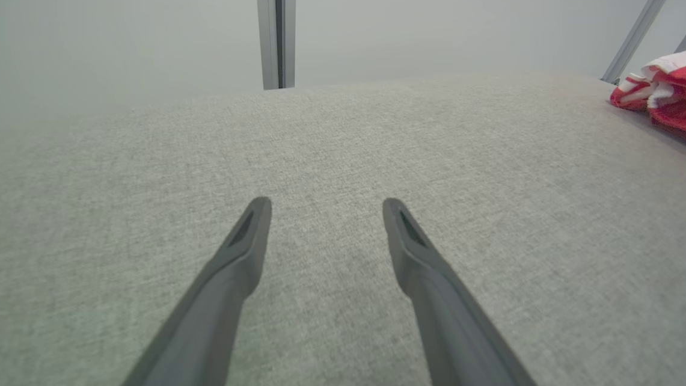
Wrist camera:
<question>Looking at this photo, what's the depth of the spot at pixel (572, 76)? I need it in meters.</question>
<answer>0.39 m</answer>
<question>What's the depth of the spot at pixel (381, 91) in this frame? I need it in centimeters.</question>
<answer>27 cm</answer>
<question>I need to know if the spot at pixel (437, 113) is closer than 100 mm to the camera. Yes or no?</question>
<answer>no</answer>
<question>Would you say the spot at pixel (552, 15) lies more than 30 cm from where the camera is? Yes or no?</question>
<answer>yes</answer>
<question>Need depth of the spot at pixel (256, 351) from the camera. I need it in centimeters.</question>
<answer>9 cm</answer>
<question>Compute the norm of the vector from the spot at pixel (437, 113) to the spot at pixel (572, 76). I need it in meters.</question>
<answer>0.29 m</answer>
